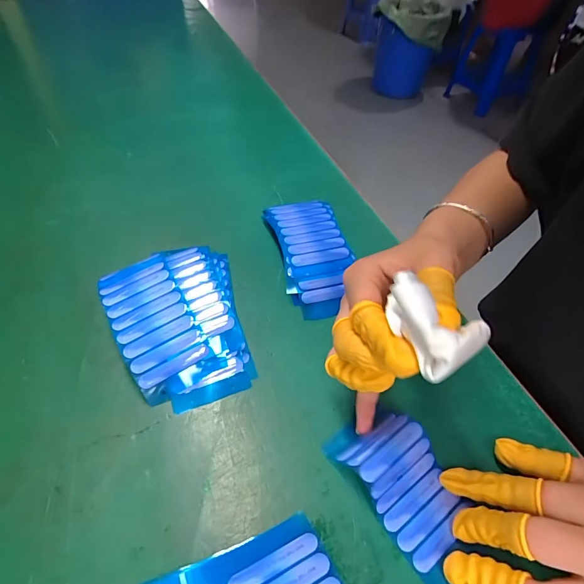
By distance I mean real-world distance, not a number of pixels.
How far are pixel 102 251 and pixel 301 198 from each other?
0.217m

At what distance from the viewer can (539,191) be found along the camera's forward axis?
360 millimetres

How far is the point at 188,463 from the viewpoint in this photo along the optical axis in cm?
24.4

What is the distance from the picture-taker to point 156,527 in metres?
0.221

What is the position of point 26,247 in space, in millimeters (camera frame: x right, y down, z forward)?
(-250, -42, 359)

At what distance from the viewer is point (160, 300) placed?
284 mm

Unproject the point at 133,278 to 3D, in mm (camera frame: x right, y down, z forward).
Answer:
(-124, -11, 297)

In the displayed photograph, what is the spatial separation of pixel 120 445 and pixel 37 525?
56 millimetres

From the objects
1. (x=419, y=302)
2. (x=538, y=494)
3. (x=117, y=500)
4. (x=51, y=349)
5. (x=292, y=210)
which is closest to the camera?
(x=419, y=302)

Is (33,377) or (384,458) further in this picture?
(33,377)

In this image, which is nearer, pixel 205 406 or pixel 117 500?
pixel 117 500

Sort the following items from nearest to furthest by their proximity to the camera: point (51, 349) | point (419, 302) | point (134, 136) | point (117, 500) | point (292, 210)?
point (419, 302), point (117, 500), point (51, 349), point (292, 210), point (134, 136)

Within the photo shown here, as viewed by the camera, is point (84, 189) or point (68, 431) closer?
point (68, 431)

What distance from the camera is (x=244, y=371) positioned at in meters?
0.287

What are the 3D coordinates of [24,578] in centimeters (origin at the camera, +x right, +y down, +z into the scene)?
(-14.2, 15.2, 20.3)

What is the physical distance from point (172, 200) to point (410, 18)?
211.4 cm

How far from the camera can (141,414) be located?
0.262 meters

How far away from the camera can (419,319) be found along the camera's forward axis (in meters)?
0.171

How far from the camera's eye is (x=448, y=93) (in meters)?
2.243

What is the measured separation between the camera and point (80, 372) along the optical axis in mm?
281

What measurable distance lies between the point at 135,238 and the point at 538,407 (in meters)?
0.382

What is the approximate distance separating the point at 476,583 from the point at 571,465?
9.0 cm

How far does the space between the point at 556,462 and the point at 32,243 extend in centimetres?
45.2
